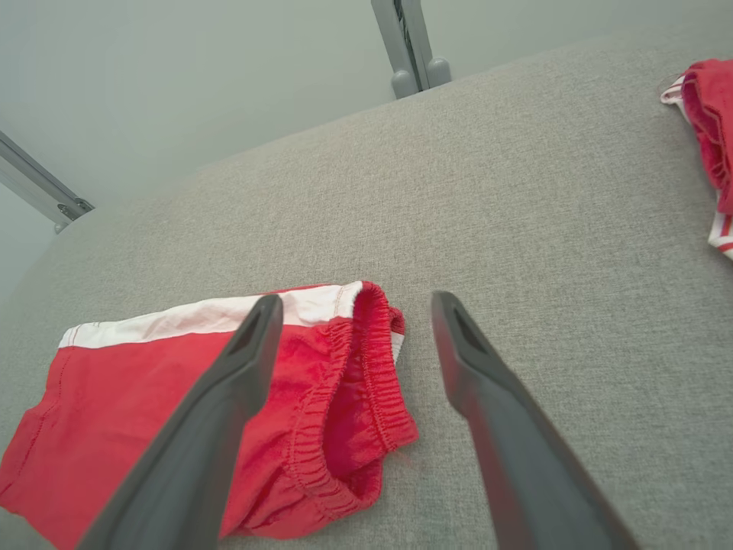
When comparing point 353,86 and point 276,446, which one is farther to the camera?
point 353,86

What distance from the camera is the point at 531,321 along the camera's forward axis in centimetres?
21.3

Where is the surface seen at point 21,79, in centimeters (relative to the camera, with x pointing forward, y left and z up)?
(76.6, 77.7, 44.4)

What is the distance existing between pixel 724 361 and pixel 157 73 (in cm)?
95.3

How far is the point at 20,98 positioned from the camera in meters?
0.801

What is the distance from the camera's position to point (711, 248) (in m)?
0.203

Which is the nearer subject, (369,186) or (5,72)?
(369,186)

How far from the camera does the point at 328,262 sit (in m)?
0.290

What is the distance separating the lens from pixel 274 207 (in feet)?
1.187

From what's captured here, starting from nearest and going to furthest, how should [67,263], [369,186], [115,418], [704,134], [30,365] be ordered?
[704,134]
[115,418]
[369,186]
[30,365]
[67,263]

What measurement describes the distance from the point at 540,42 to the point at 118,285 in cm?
77.3

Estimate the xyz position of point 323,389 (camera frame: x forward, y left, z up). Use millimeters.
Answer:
(180, 21, -56)

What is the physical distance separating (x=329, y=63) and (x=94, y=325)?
2.073 feet

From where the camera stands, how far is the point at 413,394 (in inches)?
8.42

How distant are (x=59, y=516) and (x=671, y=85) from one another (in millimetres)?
518

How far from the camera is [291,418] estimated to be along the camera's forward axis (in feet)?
0.595

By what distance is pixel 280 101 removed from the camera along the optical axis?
79.4cm

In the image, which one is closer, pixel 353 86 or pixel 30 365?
pixel 30 365

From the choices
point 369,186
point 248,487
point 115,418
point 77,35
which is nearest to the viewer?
point 248,487

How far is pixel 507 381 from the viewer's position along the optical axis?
0.079 meters

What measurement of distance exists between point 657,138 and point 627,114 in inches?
1.37

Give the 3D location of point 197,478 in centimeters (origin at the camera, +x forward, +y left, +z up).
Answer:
(5.8, 2.7, -3.3)

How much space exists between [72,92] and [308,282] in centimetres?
90.3
